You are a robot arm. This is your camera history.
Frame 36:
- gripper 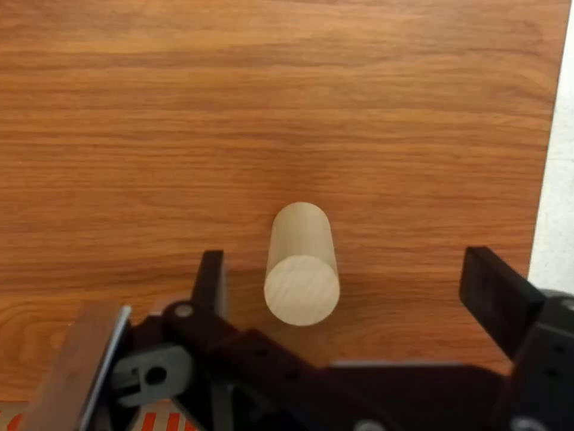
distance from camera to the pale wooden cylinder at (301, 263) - 16.7 cm
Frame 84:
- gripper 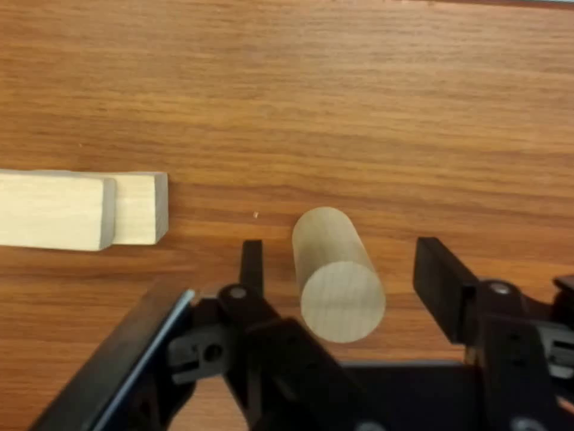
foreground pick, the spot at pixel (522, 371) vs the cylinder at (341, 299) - The spot at pixel (522, 371)
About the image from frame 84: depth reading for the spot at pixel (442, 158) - 21.5 cm
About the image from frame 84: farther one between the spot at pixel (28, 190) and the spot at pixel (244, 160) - The spot at pixel (244, 160)
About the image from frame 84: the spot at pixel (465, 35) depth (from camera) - 20.7 cm
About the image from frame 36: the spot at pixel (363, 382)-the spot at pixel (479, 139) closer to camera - The spot at pixel (363, 382)
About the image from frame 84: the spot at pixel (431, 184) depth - 21.7 cm
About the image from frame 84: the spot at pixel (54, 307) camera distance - 22.0 cm
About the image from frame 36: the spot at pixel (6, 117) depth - 22.2 cm
